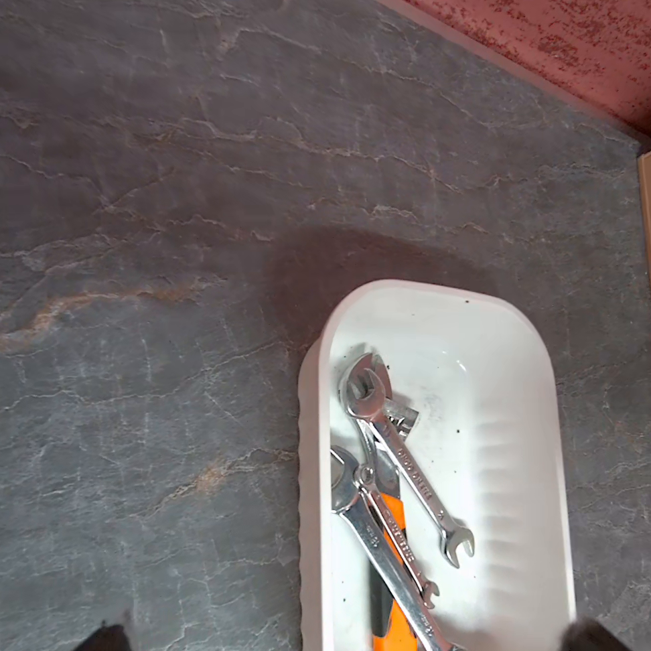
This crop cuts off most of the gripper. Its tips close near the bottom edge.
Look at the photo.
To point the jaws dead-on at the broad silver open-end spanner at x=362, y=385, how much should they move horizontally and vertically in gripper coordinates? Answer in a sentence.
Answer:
The alignment correction needed for the broad silver open-end spanner at x=362, y=385 in the end effector's frame is 1 cm right and 4 cm down.
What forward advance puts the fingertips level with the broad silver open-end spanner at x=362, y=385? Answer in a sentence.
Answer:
The broad silver open-end spanner at x=362, y=385 lies ahead of the gripper tips, along the gripper axis, by 19 cm.
